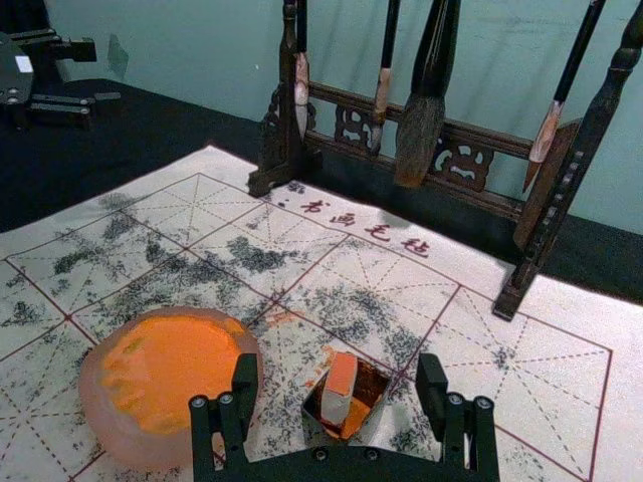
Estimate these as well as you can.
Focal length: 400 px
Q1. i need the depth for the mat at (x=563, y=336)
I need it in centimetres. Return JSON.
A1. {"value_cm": 26.0}

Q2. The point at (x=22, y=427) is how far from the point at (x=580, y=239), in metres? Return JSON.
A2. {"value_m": 0.425}

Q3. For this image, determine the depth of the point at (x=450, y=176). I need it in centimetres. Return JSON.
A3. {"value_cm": 30.6}

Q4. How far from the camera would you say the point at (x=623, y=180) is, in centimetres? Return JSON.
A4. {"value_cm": 34.7}

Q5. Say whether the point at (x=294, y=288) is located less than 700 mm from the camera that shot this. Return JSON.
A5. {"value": true}

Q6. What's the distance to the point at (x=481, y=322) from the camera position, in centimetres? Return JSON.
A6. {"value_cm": 26.9}

